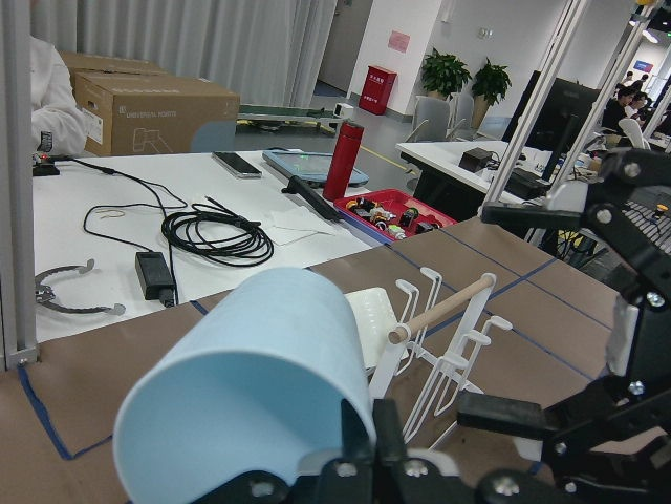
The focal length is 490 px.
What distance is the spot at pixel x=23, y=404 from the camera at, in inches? 19.3 inches
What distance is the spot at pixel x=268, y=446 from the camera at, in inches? 6.9 inches
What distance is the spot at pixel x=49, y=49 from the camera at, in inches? 55.0 inches
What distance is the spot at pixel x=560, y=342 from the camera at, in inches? 35.7 inches
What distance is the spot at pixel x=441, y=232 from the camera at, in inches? 47.9 inches
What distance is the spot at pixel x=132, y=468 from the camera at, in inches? 5.6 inches
